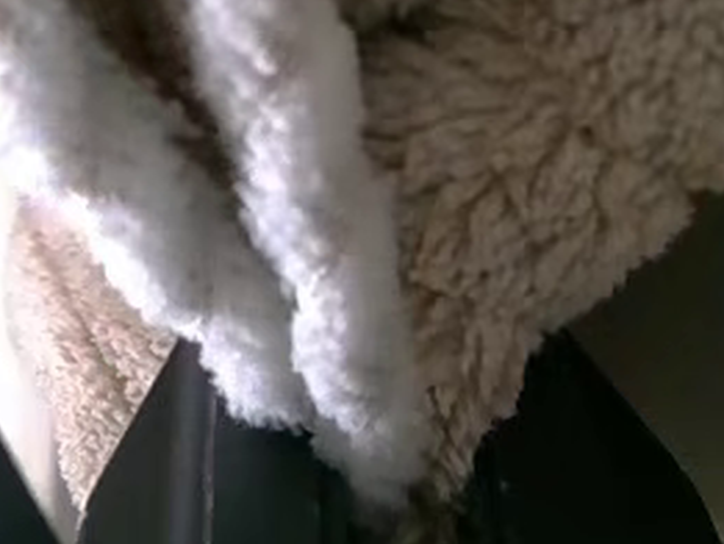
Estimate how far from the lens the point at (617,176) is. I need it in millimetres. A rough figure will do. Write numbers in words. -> Sixty-six millimetres.
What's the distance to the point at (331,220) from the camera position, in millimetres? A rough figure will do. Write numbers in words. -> Fifty-nine millimetres.
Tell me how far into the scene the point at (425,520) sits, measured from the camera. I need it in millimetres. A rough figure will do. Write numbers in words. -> Sixty-five millimetres.
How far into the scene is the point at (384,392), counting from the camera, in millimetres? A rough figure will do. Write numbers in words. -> Sixty-two millimetres.
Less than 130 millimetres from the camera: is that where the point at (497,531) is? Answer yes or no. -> Yes.
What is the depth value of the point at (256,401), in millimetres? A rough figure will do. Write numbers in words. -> Sixty-four millimetres.
